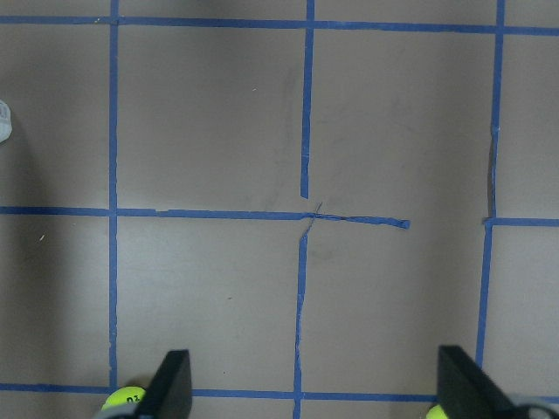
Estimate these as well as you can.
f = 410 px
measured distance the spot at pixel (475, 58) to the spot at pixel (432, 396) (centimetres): 44
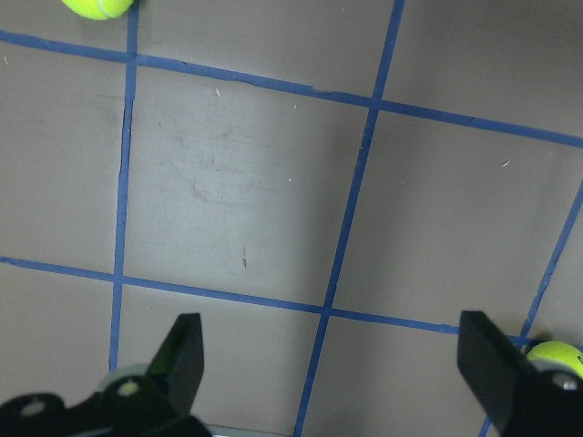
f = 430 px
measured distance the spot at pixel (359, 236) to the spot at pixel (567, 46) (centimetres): 27
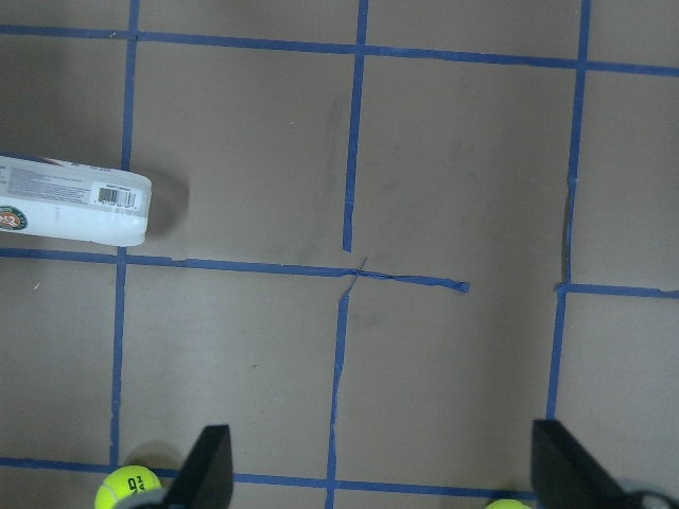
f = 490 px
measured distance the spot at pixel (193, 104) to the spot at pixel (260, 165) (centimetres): 10
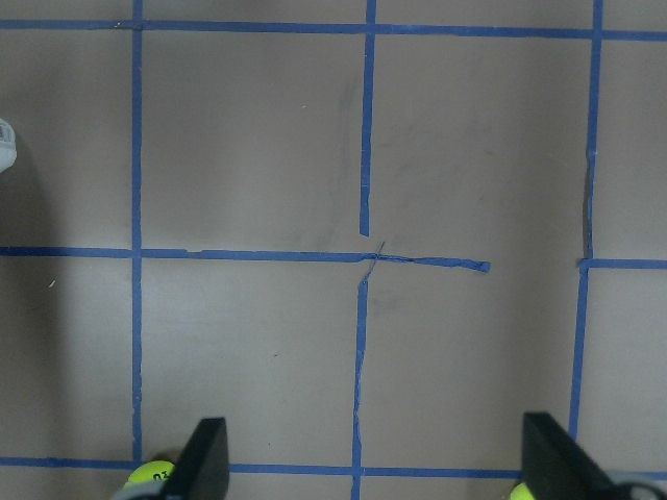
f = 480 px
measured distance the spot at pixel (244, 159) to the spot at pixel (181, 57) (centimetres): 12
